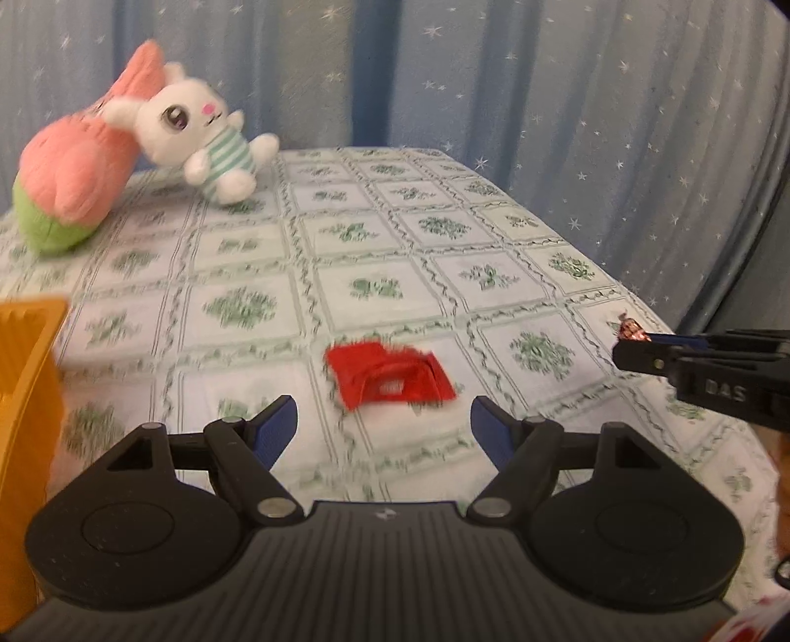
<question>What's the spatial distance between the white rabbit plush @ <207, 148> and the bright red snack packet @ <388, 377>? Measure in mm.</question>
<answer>Around 291 millimetres</answer>
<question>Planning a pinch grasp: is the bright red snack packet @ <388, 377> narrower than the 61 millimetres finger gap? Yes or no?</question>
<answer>Yes</answer>
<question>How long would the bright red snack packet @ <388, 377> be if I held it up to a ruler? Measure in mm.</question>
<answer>Around 65 millimetres</answer>
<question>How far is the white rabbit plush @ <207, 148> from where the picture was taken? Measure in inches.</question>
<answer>Around 12.3 inches</answer>
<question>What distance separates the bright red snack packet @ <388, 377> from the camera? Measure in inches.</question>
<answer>Around 7.8 inches</answer>
